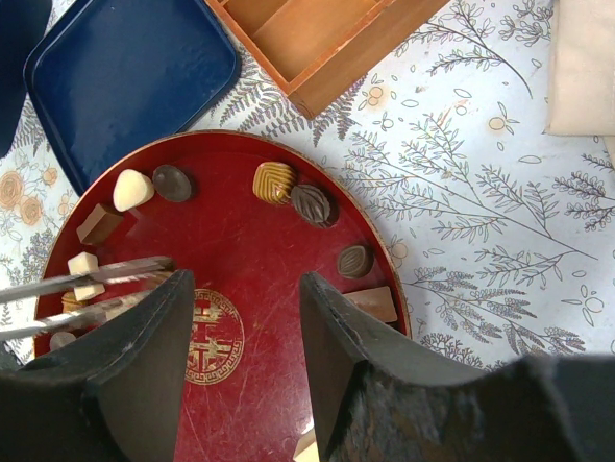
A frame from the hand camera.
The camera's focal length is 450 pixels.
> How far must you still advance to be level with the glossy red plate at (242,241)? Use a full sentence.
The forward distance from the fingertips along the gripper's axis to the glossy red plate is 0.122m.
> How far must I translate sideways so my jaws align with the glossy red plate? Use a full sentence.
The horizontal offset in the image from the tool tip to the glossy red plate is 0.004m to the left.
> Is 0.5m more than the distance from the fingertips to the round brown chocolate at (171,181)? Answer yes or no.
yes
